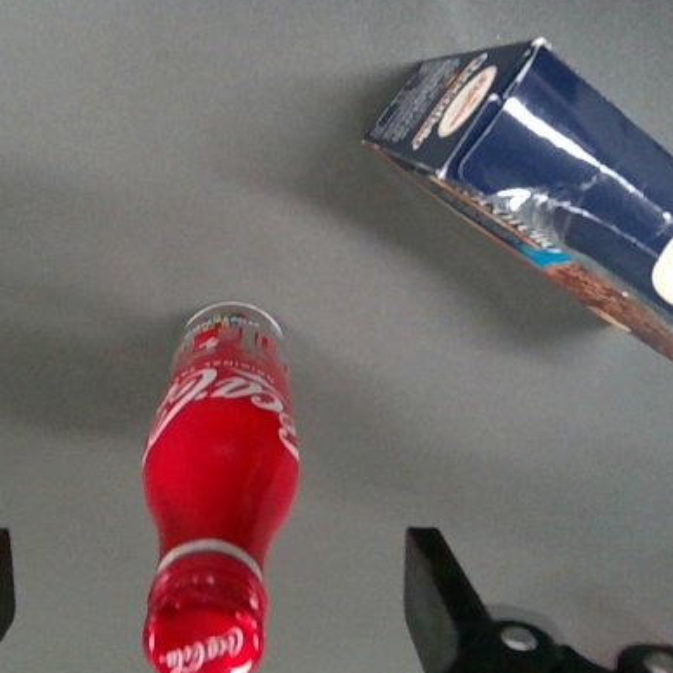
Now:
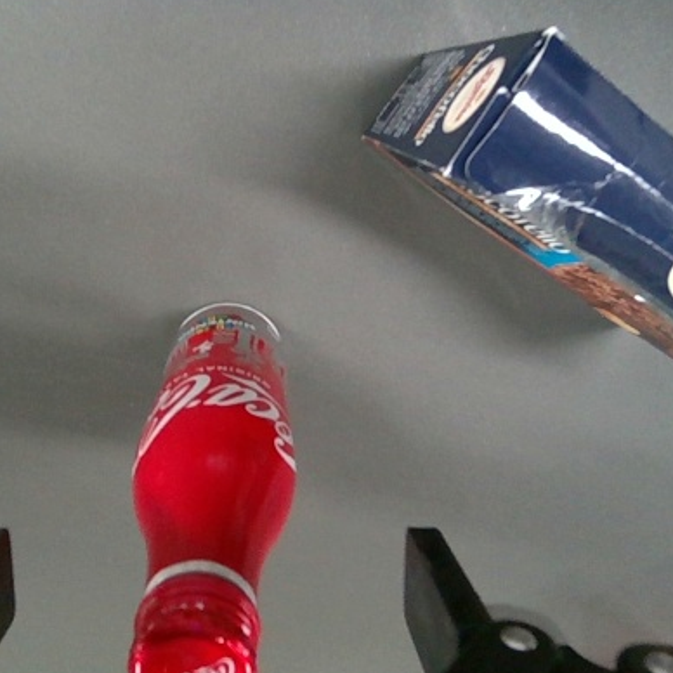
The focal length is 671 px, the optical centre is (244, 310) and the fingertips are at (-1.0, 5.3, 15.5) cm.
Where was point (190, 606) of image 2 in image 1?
[201, 580]
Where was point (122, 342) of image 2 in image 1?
[129, 340]
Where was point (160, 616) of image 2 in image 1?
[173, 590]
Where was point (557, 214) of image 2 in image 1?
[546, 213]
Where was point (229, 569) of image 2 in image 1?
[237, 548]
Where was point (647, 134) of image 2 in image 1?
[631, 138]
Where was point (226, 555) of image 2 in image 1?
[234, 535]
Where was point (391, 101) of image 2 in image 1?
[389, 107]
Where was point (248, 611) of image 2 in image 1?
[256, 587]
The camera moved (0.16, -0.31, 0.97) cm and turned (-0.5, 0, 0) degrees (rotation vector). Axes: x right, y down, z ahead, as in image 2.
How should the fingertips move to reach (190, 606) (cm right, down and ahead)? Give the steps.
In image 1: (201, 580)
Lens distortion: small
Corrected for the turn = (201, 580) rotated by (0.5, 0, 0) degrees = (201, 573)
Disparity in y = 573 - 606 = -33 px
Pixels from centre = 573 - 310 = 263 px
Depth = (focal length * move down - pixels from centre * move ahead) / disparity = (671 * (-0.31) - 263 * 0.97) / (-33) = (-208.01 - 255.11) / (-33) = -463.12 / (-33) = 14.0 cm
Right of the camera = (x - centre x) * depth / focal length = (190 - 244) * 14.0 / 671 = -1.1 cm
Down from the camera = (y - centre y) * depth / focal length = (606 - 310) * 14.0 / 671 = 6.2 cm
From the fingertips = (right, down, depth) - fingertips = (-1.1, 6.2, 14.0) - (-1.0, 5.3, 15.5) = (-0.1, 0.9, -1.5) cm
If I closed now, would that point be between the fingertips? yes
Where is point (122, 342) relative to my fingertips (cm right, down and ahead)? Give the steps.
In image 1: (129, 340)
Lens distortion: small
Corrected for the turn = (129, 340) rotated by (0.5, 0, 0) degrees = (129, 334)
Disparity in y = 334 - 342 = -8 px, too small to triangulate
Estimated depth ~ 31.5 cm
Right of the camera = (x - centre x) * depth / focal length = (122 - 244) * 31.5 / 671 = -5.7 cm
Down from the camera = (y - centre y) * depth / focal length = (342 - 310) * 31.5 / 671 = 1.5 cm
From the fingertips = (right, down, depth) - fingertips = (-5.7, 1.5, 31.5) - (-1.0, 5.3, 15.5) = (-4.7, -3.8, 16.0) cm
If I closed now, would that point be between the fingertips? no
